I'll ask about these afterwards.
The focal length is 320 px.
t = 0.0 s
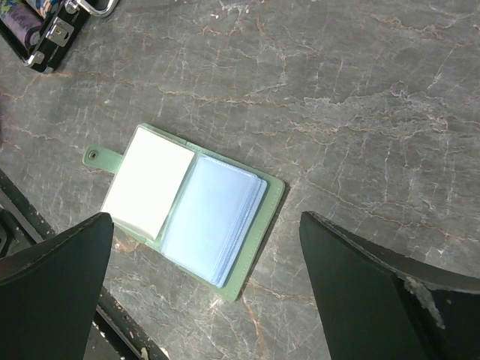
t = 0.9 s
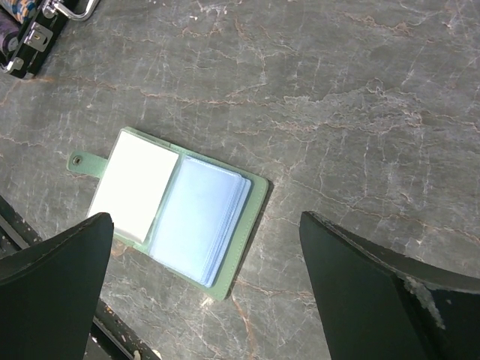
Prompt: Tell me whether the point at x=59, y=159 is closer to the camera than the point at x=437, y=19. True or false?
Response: False

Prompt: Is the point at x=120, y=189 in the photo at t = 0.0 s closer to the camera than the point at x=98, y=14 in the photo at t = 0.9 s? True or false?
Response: True

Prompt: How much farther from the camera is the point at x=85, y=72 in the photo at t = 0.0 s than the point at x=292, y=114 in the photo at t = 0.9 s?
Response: 5 inches

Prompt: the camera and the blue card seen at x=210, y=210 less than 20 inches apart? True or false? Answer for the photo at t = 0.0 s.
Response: True

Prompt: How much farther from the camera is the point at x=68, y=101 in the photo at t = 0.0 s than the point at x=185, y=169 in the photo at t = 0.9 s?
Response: 4 inches

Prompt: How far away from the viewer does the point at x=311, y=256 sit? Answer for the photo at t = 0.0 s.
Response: 5 inches

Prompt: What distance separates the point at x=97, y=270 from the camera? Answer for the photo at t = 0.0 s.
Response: 5 inches

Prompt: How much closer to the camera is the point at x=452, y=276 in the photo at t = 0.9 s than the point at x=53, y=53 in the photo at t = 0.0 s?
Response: 12 inches

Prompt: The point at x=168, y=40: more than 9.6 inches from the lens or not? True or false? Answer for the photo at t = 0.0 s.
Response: True

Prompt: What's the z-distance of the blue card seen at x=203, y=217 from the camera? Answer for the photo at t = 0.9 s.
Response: 10 inches

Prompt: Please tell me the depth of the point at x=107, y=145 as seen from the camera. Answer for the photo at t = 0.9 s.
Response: 13 inches

